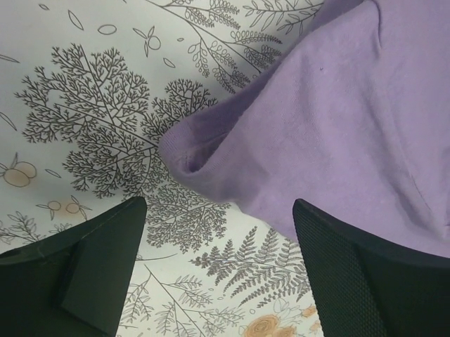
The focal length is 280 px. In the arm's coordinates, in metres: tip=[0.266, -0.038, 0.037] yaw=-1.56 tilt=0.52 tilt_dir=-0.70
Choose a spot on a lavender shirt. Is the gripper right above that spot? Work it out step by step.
Lavender shirt: pixel (341, 129)
Where the gripper would land: (215, 202)
Offset right in the image ≈ 0.075 m
Offset up in the image ≈ 0.033 m
Image right, in the arm's axes = (cos(yaw), sin(yaw)) = (cos(-1.56), sin(-1.56)) = (0.011, -1.000)
Image up, in the arm's axes = (-sin(yaw), cos(yaw)) = (1.000, 0.011)
Move = offset right · image right + offset up · image up = 0.075 · (0.011, -1.000) + 0.033 · (1.000, 0.011) = (0.034, -0.075) m
Target = tip + move = (0.266, -0.038) + (0.034, -0.075) = (0.300, -0.113) m
Length of the move = √(0.034² + (-0.075)²) = 0.082 m
Lined up (within 0.02 m)? 0.082 ≥ 0.02, so no
